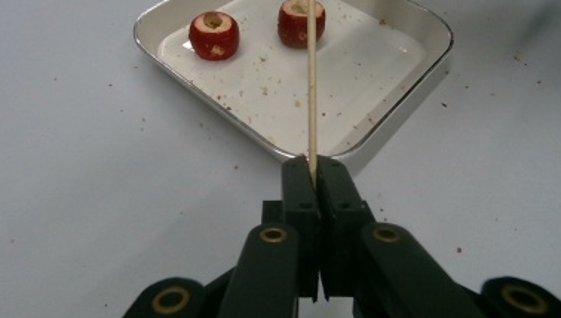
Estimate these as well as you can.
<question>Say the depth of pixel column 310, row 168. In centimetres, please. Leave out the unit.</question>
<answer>9.2</answer>
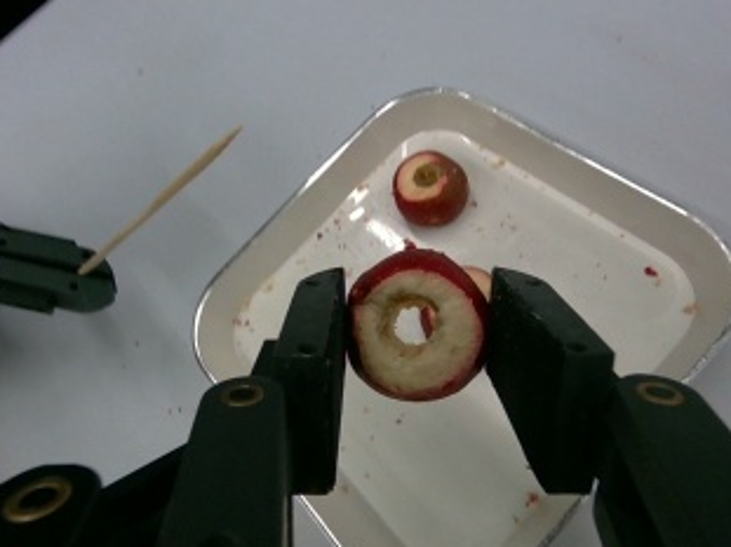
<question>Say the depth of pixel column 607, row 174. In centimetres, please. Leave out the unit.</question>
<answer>17.1</answer>
